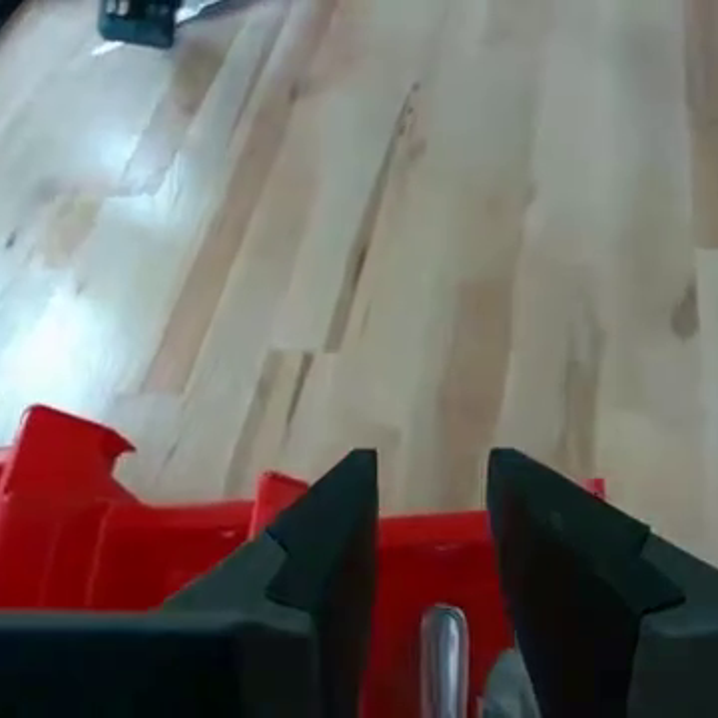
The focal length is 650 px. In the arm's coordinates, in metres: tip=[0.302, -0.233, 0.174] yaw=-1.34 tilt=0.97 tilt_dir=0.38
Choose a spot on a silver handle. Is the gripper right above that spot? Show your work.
Silver handle: pixel (441, 643)
Spot straight below the gripper: (504, 668)
Offset right in the image ≈ -0.023 m
Offset up in the image ≈ 0.008 m
Image right, in the arm's axes = (cos(yaw), sin(yaw)) = (cos(-1.34), sin(-1.34)) = (0.229, -0.973)
Image up, in the arm's axes = (-sin(yaw), cos(yaw)) = (0.973, 0.229)
Move = offset right × image right + offset up × image up = -0.023 × (0.229, -0.973) + 0.008 × (0.973, 0.229) = (0.003, 0.024) m
New position = tip + move = (0.302, -0.233) + (0.003, 0.024) = (0.305, -0.209) m
Distance to move = √(0.003² + 0.024²) = 0.024 m
Lined up (within 0.02 m)? 0.024 ≥ 0.02, so no
